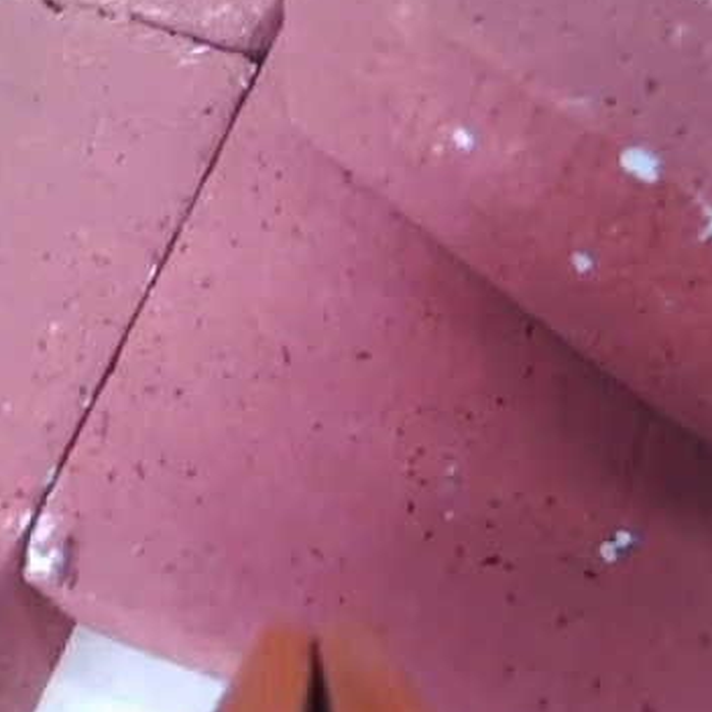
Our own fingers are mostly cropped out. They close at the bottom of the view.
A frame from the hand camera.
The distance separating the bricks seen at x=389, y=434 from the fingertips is 6.5 centimetres.
